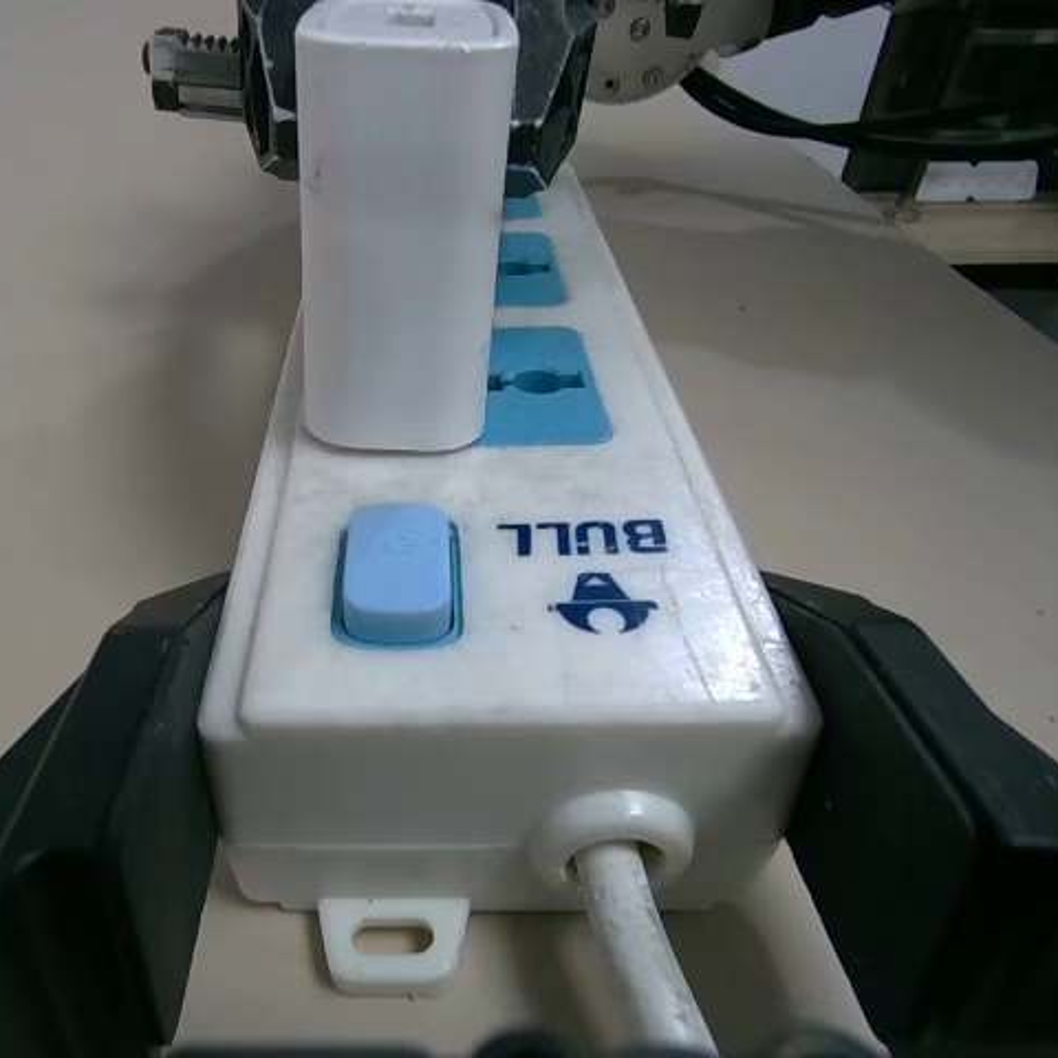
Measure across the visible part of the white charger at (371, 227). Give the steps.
Real size ≈ 2.2 cm
Opposite edges: (300, 227), (501, 227)
Size in the image = 501 − 300 = 201 px
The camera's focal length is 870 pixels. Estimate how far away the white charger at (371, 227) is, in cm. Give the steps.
Depth = focal length × real size ÷ size in the image = 870 × 2.2 ÷ 201 = 9.5 cm
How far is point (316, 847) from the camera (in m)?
0.087
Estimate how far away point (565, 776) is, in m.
0.080
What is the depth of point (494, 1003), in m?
0.093
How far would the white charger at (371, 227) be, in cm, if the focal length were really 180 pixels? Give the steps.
Depth = focal length × real size ÷ size in the image = 180 × 2.2 ÷ 201 = 2.0 cm
